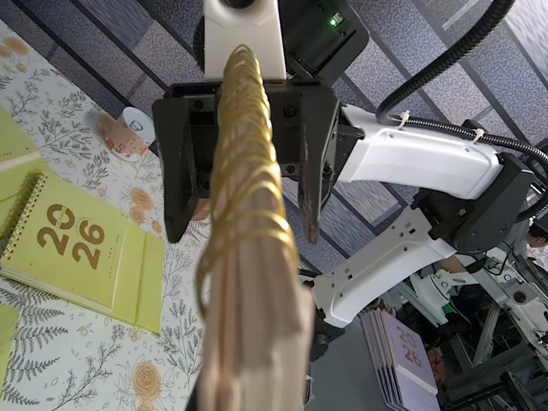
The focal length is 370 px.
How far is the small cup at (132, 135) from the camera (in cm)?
62.8
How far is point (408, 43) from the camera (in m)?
0.683
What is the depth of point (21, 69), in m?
0.624
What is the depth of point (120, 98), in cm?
78.9
